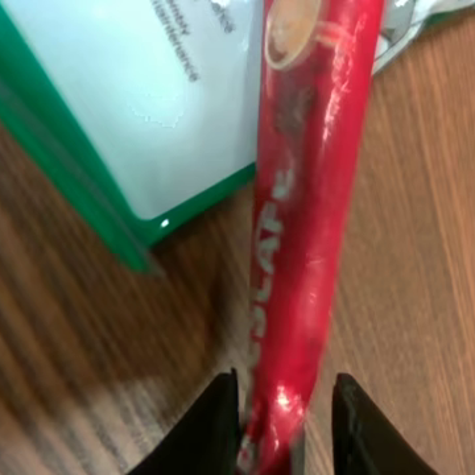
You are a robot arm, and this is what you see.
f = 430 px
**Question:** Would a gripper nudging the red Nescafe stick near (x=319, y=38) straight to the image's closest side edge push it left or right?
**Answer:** Right

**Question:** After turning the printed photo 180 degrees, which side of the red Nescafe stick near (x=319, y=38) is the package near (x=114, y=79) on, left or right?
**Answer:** Right

